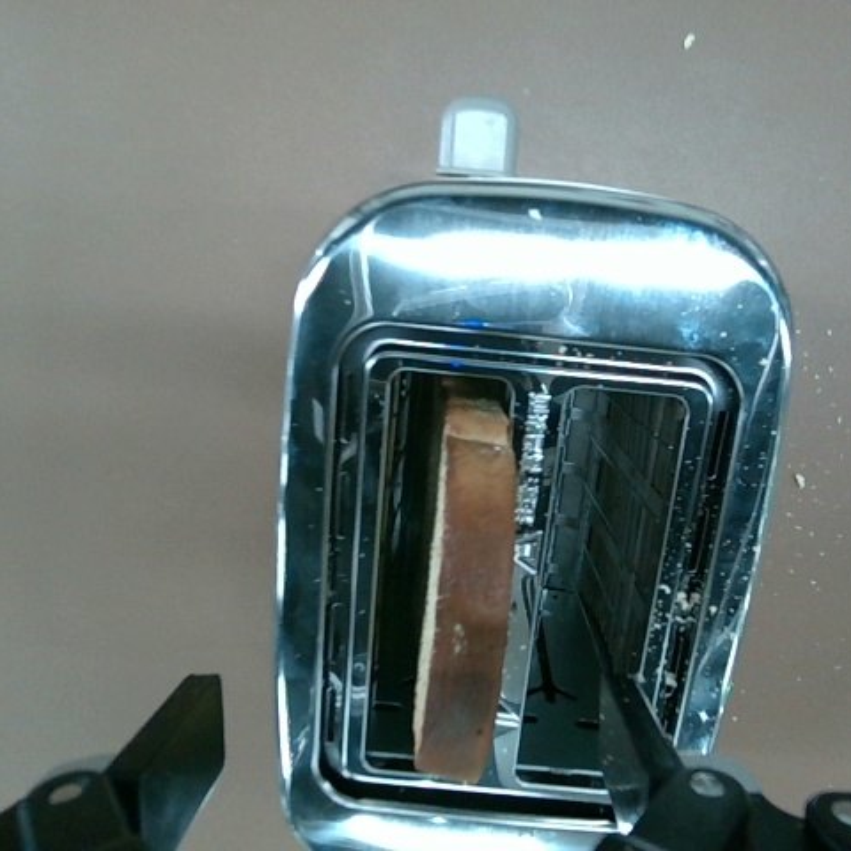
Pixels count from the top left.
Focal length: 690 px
[request] When adding a border on one side to centre the toaster, which side is left without a border, right or left? Answer in JSON.
[reply] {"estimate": "left"}
[request] If the toaster were shoved to the left across the picture, would it head toward the edge or the middle? Answer in JSON.
[reply] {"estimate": "the middle"}
